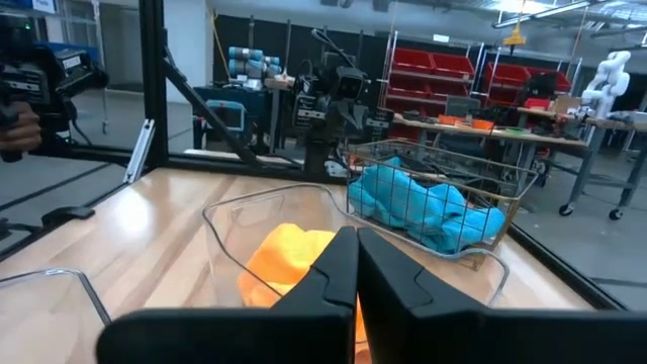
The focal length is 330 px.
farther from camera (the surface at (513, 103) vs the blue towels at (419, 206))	the surface at (513, 103)
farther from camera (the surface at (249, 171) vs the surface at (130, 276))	the surface at (249, 171)
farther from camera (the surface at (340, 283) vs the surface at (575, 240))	the surface at (575, 240)
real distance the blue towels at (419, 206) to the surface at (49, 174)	69.4 centimetres
